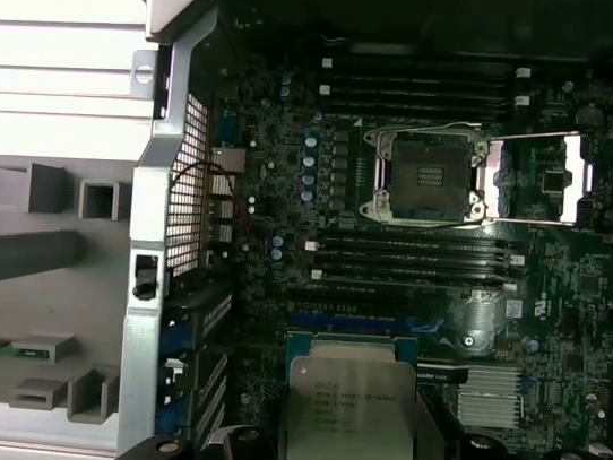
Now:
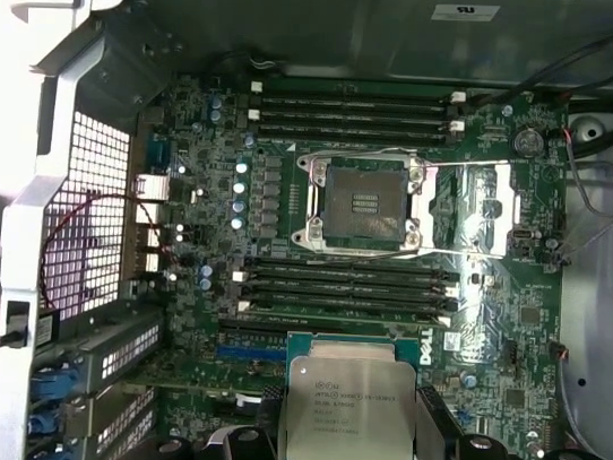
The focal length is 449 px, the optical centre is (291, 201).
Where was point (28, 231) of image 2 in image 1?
[155, 191]
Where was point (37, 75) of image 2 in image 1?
[151, 43]
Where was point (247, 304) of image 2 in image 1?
[320, 272]
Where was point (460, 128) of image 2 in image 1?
[525, 103]
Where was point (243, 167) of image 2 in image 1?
[313, 141]
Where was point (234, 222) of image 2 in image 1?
[304, 194]
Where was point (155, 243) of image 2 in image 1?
[228, 215]
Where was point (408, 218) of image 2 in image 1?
[472, 190]
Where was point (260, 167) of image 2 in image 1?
[328, 142]
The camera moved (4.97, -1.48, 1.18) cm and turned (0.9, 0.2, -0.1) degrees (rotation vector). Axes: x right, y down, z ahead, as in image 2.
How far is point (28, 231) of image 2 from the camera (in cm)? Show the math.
Match in image 1: (155, 191)
Lens distortion: small
With the camera's turn undone = (155, 191) rotated by (-0.9, -0.2, 0.1) degrees = (153, 198)
Disparity in x = 153 - 28 = 125 px
Pixels from centre = 153 - 291 = -138 px
Depth = (focal length · move right - pixels from centre · move ahead) / disparity = (449 · 4.97 - (-138) · 1.18) / 125 = (2231.53 - (-162.84)) / 125 = 2394.37 / 125 = 19.2 cm
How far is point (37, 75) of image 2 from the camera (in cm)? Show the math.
Match in image 1: (151, 43)
Lens distortion: small
With the camera's turn undone = (151, 43) rotated by (-0.9, -0.2, 0.1) degrees = (150, 50)
Disparity in x = 150 - 37 = 113 px
Pixels from centre = 150 - 291 = -141 px
Depth = (focal length · move right - pixels from centre · move ahead) / disparity = (449 · 4.97 - (-141) · 1.18) / 113 = (2231.53 - (-166.38)) / 113 = 2397.91 / 113 = 21.2 cm
